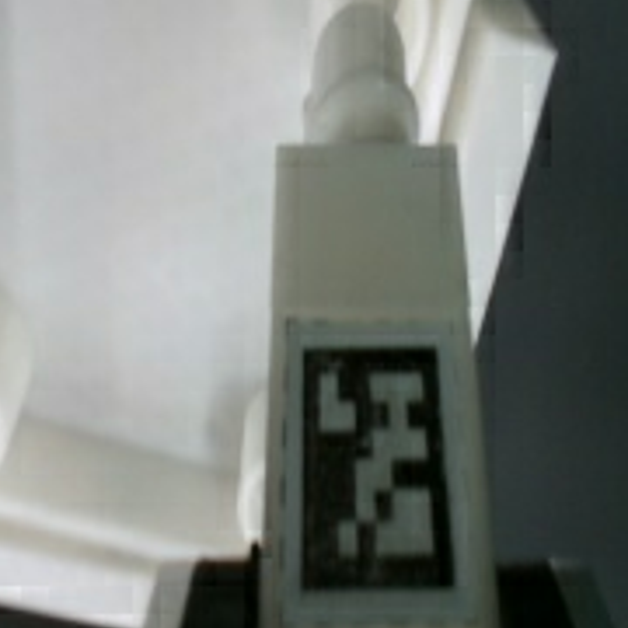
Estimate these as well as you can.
How much distance separates the camera from the spot at pixel (469,172)? approximately 166 millimetres
distance the point at pixel (95,162) and the spot at pixel (601,511) approximately 234 millimetres
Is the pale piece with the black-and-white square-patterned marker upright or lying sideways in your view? Upright in the view
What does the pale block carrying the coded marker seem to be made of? It seems to be made of smooth, light-coloured plastic.
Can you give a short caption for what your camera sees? A pale block with a black-and-white coded marker and a rounded tip stands in front of a large white object with raised edges.
What distance is the spot at pixel (622,92) from the camera at? approximately 188 millimetres
How far is the point at pixel (95,162) from where the picture was taken? approximately 190 millimetres
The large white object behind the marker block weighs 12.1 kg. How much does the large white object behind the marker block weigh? 12.1 kg
